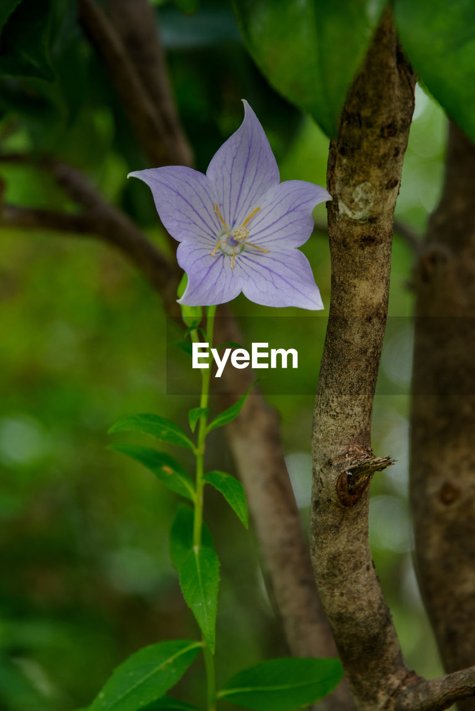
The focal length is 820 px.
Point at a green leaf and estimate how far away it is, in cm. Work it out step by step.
Location: (201, 589)
Endpoints: (198, 549), (212, 651)
Size in the image = √((212 − 198)² + (651 − 549)²) = 103 px
Physical size ≈ 3.2 cm
Distance from the camera = focal length × physical size / size in the image = 820 × 3.2 / 103 = 25.5 cm
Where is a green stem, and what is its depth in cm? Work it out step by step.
Location: (201, 438)
Endpoints: (195, 549), (210, 308)
Size in the image = √((210 − 195)² + (549 − 308)²) = 241 px
Physical size ≈ 8.1 cm
Distance from the camera = focal length × physical size / size in the image = 820 × 8.1 / 241 = 27.6 cm
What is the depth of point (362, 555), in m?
0.253
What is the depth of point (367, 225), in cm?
22.8
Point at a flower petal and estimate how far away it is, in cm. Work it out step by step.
Location: (242, 170)
Endpoints: (231, 226), (252, 110)
Size in the image = √((252 − 231)² + (226 − 110)²) = 118 px
Physical size ≈ 3.7 cm
Distance from the camera = focal length × physical size / size in the image = 820 × 3.7 / 118 = 25.7 cm
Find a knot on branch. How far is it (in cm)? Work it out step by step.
Location: (359, 479)
Endpoints: (338, 499), (389, 456)
Size in the image = √((389 − 338)² + (499 − 456)²) = 67 px
Physical size ≈ 1.9 cm
Distance from the camera = focal length × physical size / size in the image = 820 × 1.9 / 67 = 23.3 cm
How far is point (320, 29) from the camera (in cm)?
20.6
